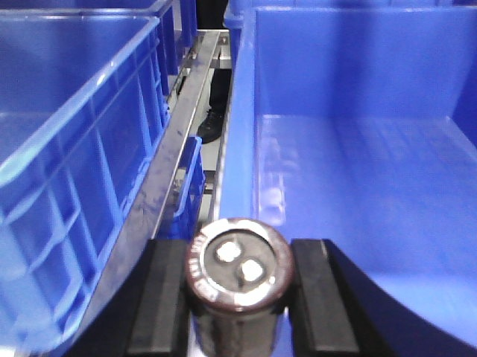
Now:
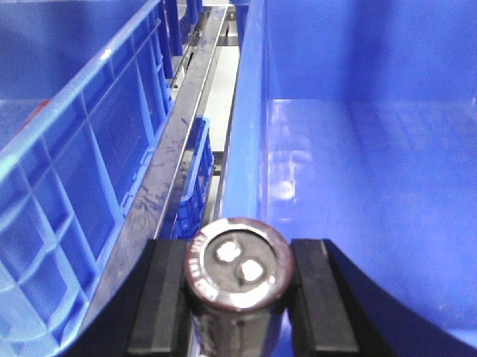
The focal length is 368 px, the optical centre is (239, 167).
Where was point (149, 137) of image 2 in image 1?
[147, 148]
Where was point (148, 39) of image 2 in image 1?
[149, 56]
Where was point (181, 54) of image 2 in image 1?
[176, 74]
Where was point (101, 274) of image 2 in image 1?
[102, 269]
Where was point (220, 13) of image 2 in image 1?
[213, 37]
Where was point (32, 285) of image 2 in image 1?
[41, 272]
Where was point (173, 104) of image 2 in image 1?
[169, 118]
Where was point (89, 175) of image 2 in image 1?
[93, 175]
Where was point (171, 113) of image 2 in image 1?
[167, 126]
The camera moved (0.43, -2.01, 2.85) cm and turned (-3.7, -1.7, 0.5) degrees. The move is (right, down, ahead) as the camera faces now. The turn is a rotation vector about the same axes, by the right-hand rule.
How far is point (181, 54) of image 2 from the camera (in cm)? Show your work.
Same point in image 1: (176, 74)
Lens distortion: small
With the camera's turn undone = (176, 74) rotated by (3.7, 1.7, -0.5) degrees = (185, 49)
Disparity in y = 49 - 54 = -5 px, too small to triangulate
Depth: about 72.5 cm
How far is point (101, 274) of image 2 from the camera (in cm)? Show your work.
Same point in image 1: (102, 269)
Lens distortion: small
With the camera's turn undone = (102, 269) rotated by (3.7, 1.7, -0.5) degrees = (117, 244)
Disparity in y = 244 - 274 = -30 px
Pixels from centre = 244 - 167 = 77 px
Depth = (focal length * move down - pixels from centre * move ahead) / disparity = (368 * (-2.01) - 77 * 2.85) / (-30) = (-739.68 - 219.45) / (-30) = -959.13 / (-30) = 32.0 cm
